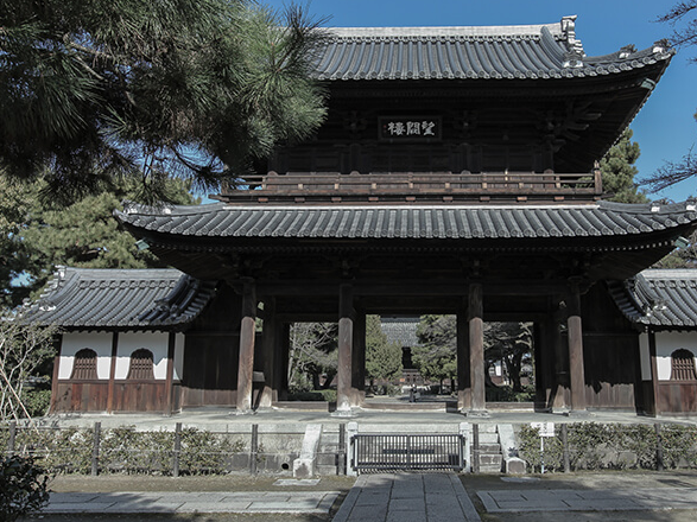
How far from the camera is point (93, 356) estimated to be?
50.7ft

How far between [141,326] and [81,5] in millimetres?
12404

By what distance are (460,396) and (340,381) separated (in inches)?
119

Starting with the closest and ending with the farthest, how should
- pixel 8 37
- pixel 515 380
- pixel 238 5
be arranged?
pixel 8 37 < pixel 238 5 < pixel 515 380

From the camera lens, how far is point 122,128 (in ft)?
14.4

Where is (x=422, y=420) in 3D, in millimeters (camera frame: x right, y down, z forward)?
(1456, 3098, 11717)

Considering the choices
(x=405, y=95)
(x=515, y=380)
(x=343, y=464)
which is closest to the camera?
(x=343, y=464)

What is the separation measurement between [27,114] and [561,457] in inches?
384

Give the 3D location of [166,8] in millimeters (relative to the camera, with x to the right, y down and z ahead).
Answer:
(-1034, -1449, 3441)

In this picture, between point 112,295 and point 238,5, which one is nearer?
point 238,5

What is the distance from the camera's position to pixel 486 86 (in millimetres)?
12488

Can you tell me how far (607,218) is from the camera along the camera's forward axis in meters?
12.0

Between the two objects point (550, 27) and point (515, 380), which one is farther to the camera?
point (515, 380)

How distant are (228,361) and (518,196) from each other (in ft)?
25.9

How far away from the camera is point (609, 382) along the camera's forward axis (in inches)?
534

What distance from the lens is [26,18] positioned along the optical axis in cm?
321

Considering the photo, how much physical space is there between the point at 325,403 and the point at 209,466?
190 inches

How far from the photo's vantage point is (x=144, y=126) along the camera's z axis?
4359mm

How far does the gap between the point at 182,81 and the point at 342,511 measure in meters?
5.29

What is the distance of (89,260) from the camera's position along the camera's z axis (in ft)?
90.7

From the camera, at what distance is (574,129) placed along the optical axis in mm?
13671

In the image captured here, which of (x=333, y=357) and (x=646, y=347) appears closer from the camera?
(x=646, y=347)

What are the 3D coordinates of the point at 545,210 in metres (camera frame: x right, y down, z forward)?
(4.33, -1.11, 12.76)
